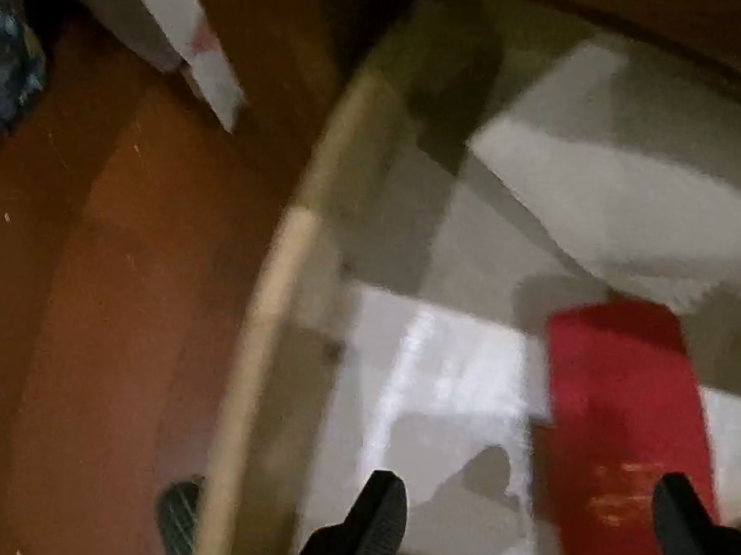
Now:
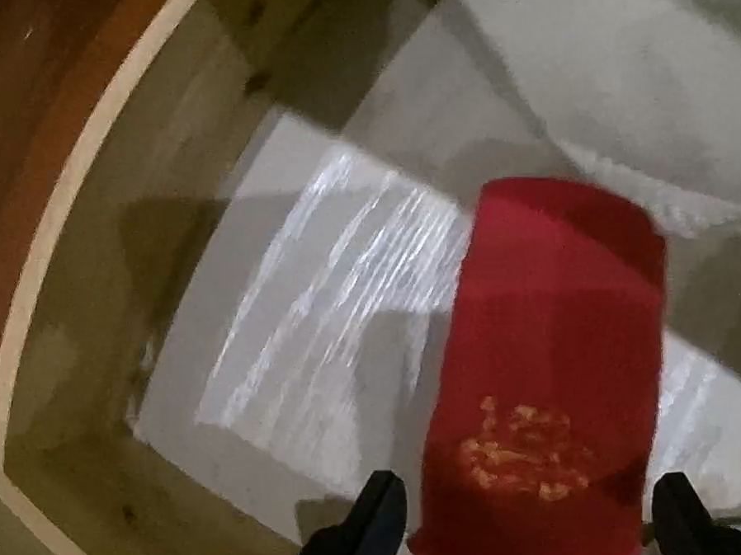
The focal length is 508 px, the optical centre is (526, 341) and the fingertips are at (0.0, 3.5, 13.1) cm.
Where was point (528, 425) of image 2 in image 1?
[623, 477]
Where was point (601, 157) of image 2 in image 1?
[619, 272]
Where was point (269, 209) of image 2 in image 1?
[380, 368]
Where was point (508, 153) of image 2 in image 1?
[552, 286]
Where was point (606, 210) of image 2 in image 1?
[634, 312]
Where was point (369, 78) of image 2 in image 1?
[428, 247]
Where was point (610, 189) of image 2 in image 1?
[633, 296]
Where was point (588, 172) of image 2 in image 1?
[614, 287]
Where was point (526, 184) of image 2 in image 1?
[575, 309]
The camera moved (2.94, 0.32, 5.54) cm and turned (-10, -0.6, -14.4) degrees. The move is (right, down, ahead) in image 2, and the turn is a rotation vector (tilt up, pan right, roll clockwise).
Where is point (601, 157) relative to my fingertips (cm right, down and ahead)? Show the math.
Same point in image 1: (619, 272)
Lens distortion: small
Corrected for the turn = (619, 272) rotated by (10, 0.6, 14.4) degrees = (654, 207)
Shift in x = 654 - 601 = 53 px
Pixels from centre = 654 - 526 = 128 px
Depth = (focal length * move right - pixels from centre * move ahead) / shift = (508 * 2.94 - 128 * 5.54) / 53 = (1493.52 - 709.12) / 53 = 784.4 / 53 = 14.8 cm
Right of the camera: about 2.3 cm
Down from the camera: about -5.6 cm
Offset = (right, down, depth) - fingertips = (2.3, -5.6, 14.8) - (0.0, 3.5, 13.1) = (2.3, -9.1, 1.7) cm
Between the fingers? no
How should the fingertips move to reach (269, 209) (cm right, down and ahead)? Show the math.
Same point in image 1: (380, 368)
Lens distortion: too large to triangulate
Depth by eye: about 14.7 cm
Right of the camera: about -8.4 cm
Down from the camera: about -4.3 cm
Offset = (right, down, depth) - fingertips = (-8.4, -4.3, 14.7) - (0.0, 3.5, 13.1) = (-8.4, -7.8, 1.6) cm
Between the fingers? no
